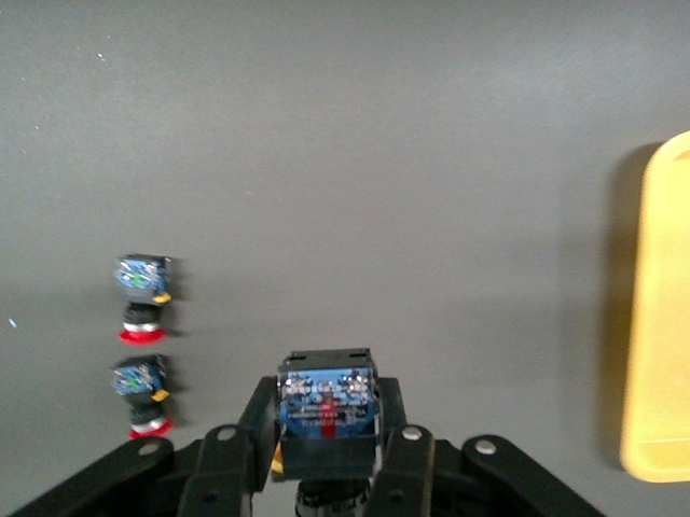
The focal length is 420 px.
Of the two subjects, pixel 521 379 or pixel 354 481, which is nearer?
pixel 354 481

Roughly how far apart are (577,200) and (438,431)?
0.852ft

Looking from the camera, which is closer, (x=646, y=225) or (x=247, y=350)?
(x=646, y=225)

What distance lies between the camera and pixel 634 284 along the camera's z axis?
0.387 metres

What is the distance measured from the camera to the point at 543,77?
348 mm

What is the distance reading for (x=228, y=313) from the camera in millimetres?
397

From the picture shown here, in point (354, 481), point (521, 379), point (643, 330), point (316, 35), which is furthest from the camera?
point (521, 379)

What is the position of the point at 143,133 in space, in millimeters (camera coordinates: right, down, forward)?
(-177, -111, 360)

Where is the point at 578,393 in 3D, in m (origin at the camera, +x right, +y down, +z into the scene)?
(0.229, 0.133, 0.412)

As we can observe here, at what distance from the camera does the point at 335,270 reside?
386 millimetres

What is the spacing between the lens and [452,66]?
34.7cm

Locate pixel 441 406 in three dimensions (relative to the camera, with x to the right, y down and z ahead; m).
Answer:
(0.094, 0.147, 0.417)

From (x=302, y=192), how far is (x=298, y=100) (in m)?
0.077

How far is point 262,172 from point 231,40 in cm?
11.0

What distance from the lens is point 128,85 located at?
1.153 ft

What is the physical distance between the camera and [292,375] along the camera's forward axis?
144 mm

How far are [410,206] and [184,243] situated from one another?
208mm

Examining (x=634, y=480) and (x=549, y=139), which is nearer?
(x=549, y=139)

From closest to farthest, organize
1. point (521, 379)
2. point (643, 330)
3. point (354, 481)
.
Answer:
1. point (354, 481)
2. point (643, 330)
3. point (521, 379)

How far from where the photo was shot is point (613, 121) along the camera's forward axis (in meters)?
0.355

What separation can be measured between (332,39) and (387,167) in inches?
4.50

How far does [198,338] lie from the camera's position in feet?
1.321

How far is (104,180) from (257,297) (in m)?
0.171
